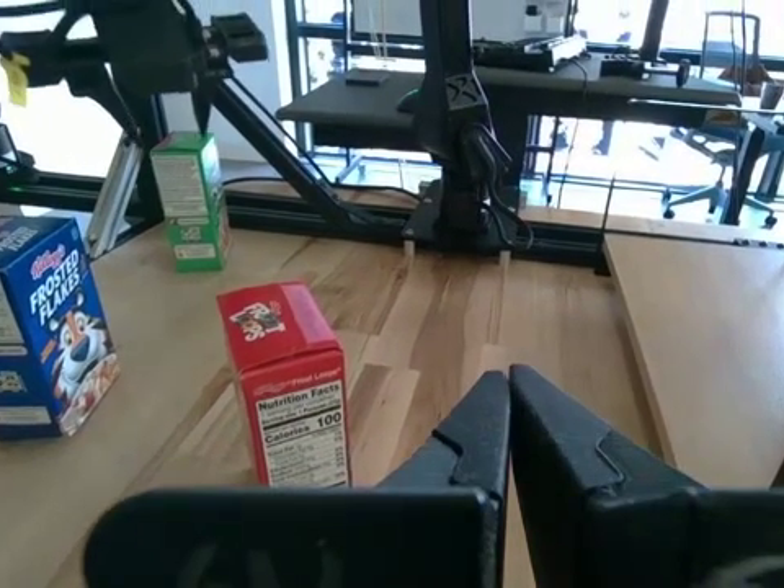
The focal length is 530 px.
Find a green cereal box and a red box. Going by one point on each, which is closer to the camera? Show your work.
Green cereal box: pixel (187, 170), depth ≈ 47.6 cm
Red box: pixel (281, 343), depth ≈ 22.4 cm
Compare the depths: 22.4 < 47.6
Closer: red box
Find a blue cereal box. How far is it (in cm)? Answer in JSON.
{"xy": [13, 296], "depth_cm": 27.5}
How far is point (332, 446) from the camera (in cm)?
24.5
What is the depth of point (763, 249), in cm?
55.4
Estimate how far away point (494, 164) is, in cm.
55.3
